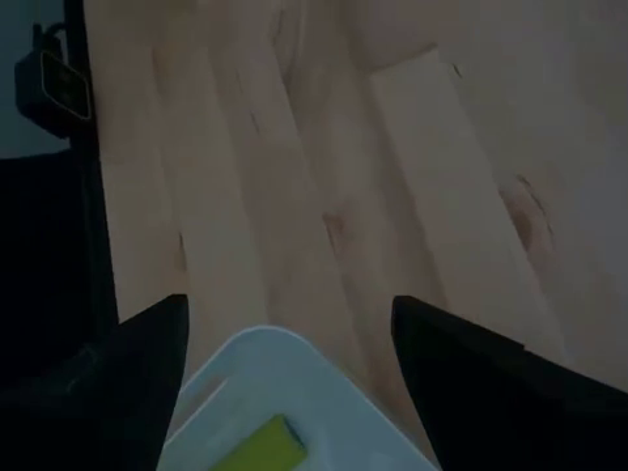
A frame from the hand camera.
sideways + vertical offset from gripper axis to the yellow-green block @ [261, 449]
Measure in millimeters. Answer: left 7 and down 131
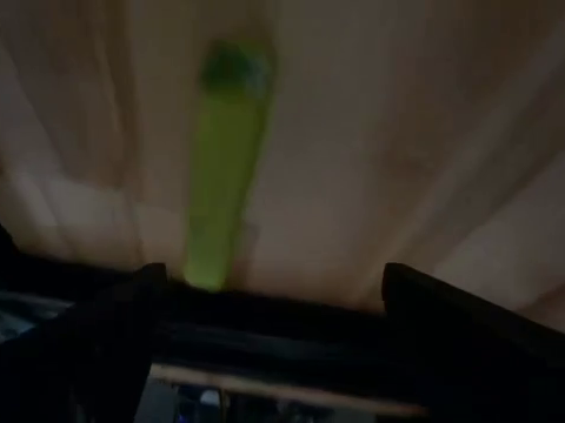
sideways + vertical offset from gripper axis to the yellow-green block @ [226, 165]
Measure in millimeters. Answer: left 15 and up 37
